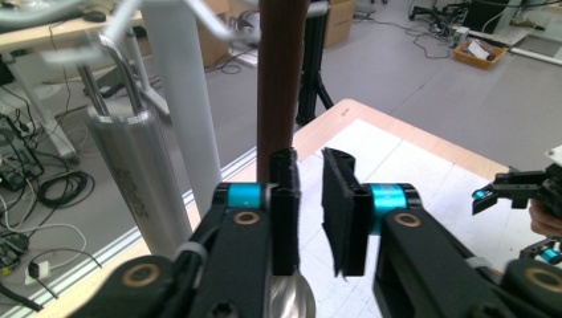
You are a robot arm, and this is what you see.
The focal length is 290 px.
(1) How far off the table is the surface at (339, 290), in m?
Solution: 0.000 meters
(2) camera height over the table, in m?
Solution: 0.432 meters
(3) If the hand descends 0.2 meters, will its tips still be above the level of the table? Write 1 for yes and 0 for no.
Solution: 1
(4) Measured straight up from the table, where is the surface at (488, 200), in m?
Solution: 0.119 meters
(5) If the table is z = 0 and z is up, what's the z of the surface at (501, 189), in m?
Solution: 0.135 meters
